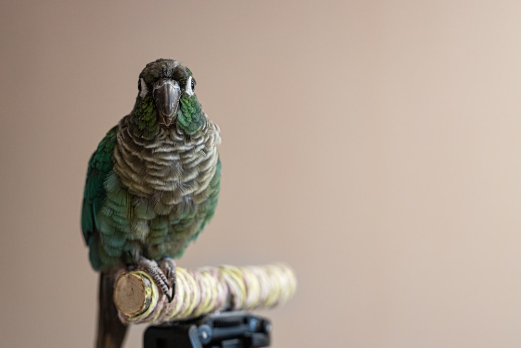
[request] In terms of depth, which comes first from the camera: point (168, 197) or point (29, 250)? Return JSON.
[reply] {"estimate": "point (168, 197)"}
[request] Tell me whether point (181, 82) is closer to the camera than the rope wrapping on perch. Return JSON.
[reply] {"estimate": true}
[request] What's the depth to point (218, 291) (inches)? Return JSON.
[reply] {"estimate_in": 17.9}
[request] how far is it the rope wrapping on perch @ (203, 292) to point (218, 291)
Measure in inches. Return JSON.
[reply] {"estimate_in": 0.7}
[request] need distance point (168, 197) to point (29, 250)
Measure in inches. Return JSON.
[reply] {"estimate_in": 7.1}
